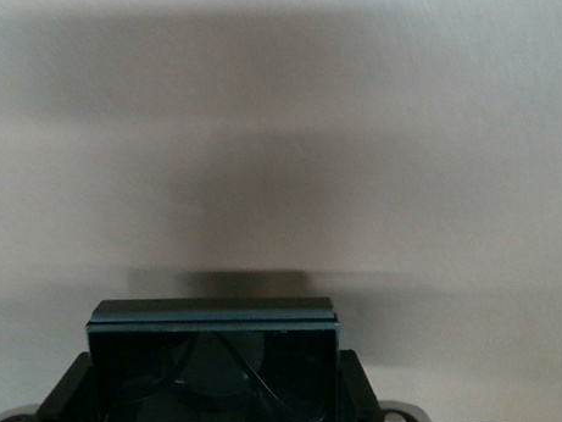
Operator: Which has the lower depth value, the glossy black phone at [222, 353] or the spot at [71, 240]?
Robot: the glossy black phone at [222, 353]
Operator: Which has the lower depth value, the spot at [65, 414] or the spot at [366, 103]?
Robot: the spot at [65, 414]
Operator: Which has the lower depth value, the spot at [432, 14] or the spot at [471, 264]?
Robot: the spot at [432, 14]
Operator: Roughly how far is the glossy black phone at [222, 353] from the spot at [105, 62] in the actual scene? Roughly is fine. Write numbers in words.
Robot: nine centimetres
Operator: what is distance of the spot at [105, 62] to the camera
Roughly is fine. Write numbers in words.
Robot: fourteen centimetres
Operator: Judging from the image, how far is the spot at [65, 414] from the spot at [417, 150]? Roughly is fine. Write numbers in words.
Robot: twelve centimetres
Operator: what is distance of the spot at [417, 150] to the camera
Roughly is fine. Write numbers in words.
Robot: fifteen centimetres
